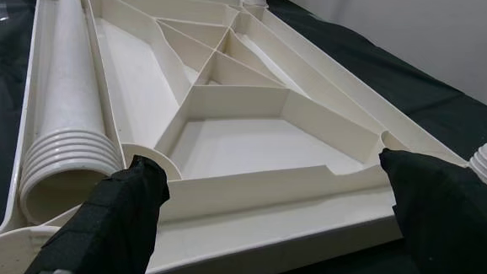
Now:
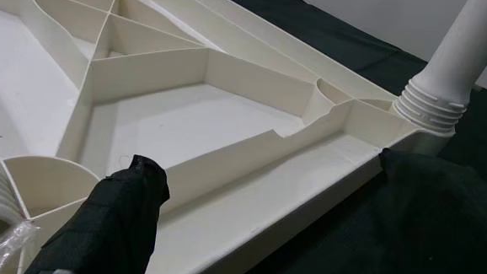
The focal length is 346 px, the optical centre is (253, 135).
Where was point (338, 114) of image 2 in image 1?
hidden
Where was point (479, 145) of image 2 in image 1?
out of view
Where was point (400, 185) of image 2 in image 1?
on the gripper
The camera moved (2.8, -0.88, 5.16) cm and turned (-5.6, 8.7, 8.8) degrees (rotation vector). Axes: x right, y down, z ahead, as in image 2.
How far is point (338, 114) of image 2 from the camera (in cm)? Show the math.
In image 1: hidden, so can't triangulate
Estimated depth ≈ 27.4 cm
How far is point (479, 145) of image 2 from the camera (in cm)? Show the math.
In image 1: out of view, so can't triangulate
Estimated depth ≈ 34.3 cm
